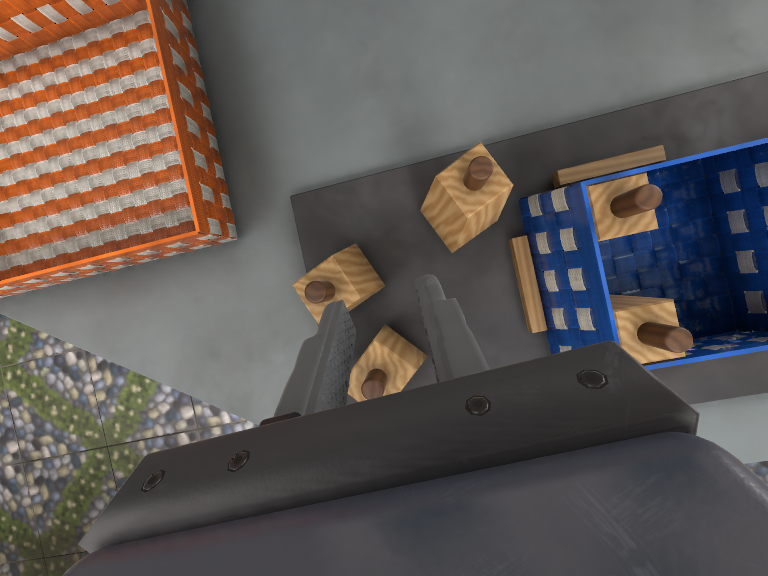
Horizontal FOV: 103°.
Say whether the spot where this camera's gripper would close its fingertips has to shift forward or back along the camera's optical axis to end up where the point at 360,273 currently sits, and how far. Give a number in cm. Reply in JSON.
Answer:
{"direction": "forward", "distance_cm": 10.9}

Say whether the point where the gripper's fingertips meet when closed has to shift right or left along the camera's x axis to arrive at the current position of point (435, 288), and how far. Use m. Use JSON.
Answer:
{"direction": "right", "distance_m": 0.022}

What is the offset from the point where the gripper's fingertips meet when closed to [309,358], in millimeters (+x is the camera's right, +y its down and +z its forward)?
(-28, 17, -42)

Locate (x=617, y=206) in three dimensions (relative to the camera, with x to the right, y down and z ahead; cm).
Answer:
(15.2, -5.3, 20.0)

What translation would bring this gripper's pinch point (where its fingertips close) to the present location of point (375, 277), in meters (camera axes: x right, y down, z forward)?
(-0.008, -0.019, 0.139)

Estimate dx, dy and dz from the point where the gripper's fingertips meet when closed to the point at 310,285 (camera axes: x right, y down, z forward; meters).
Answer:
(-0.051, -0.011, 0.055)

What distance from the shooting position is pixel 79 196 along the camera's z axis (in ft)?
1.17

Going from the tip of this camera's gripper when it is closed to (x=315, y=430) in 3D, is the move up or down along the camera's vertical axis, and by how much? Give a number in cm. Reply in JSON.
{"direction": "down", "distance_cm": 2.1}

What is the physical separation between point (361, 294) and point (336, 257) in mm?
35

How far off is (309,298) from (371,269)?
10.0 cm

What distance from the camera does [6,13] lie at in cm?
31.7

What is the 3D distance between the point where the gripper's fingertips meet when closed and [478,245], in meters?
0.18

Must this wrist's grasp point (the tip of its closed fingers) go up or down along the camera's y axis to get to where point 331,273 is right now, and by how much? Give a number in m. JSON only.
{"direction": "up", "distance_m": 0.020}

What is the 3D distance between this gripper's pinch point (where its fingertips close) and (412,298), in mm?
154

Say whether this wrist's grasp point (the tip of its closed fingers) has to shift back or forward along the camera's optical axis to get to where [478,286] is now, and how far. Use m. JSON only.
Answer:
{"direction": "forward", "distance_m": 0.144}

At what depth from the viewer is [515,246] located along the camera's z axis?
0.28 meters

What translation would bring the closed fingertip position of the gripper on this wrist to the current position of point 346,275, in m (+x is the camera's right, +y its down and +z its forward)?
(-0.029, -0.018, 0.079)

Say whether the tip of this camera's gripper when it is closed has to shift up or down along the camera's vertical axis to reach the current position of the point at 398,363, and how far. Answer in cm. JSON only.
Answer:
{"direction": "down", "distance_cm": 4.8}

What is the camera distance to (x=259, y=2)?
1.080 feet
